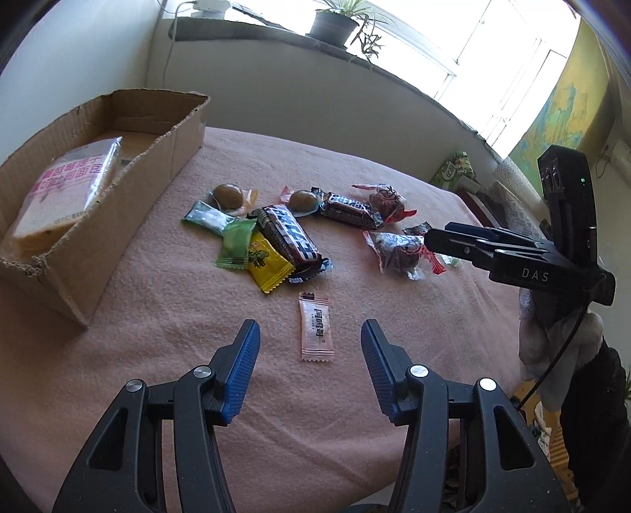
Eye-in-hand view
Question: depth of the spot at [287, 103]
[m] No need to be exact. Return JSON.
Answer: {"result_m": 0.62}

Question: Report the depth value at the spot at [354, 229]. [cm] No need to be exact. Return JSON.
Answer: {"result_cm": 25}

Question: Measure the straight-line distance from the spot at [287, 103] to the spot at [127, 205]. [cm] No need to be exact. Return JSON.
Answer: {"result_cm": 67}

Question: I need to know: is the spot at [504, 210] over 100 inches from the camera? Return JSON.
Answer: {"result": false}

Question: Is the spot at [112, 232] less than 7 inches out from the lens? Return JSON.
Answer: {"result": true}

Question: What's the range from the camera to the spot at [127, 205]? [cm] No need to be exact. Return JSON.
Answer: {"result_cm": 12}

